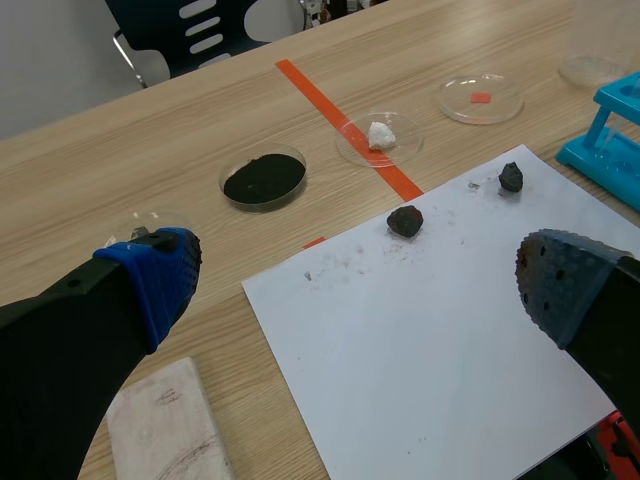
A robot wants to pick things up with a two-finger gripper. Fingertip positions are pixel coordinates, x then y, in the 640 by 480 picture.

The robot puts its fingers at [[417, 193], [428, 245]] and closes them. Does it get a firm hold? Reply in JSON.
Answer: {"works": false, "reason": "slips"}

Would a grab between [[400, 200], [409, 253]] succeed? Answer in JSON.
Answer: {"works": true}

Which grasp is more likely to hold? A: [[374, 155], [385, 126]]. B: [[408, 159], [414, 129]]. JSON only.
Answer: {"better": "A", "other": "misses"}

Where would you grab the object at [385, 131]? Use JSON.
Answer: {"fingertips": [[374, 162], [383, 119]]}

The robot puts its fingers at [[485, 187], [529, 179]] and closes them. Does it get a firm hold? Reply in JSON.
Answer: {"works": true}

